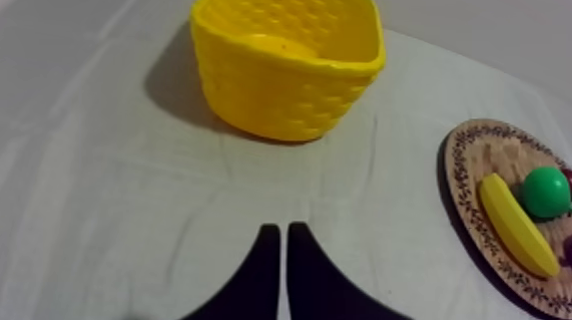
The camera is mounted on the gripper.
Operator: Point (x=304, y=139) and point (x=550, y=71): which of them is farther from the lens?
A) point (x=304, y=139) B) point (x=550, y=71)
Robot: B
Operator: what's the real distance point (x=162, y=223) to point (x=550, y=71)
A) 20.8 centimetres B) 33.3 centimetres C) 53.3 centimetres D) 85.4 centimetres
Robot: D
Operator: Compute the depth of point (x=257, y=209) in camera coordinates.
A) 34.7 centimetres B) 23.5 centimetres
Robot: A
